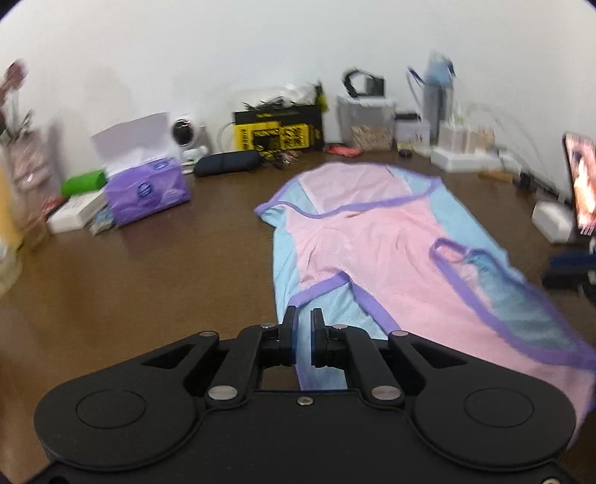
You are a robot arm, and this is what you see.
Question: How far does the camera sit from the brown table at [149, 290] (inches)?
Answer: The camera is 10 inches from the brown table at [149, 290].

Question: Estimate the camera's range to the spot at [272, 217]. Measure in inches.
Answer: 14 inches.

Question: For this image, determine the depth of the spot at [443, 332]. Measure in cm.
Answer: 19 centimetres.

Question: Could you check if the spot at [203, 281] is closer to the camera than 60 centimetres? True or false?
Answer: true

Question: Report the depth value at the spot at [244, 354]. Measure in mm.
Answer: Somewhere near 79 millimetres.

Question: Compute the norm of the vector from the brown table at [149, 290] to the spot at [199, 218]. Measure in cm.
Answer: ~15 centimetres

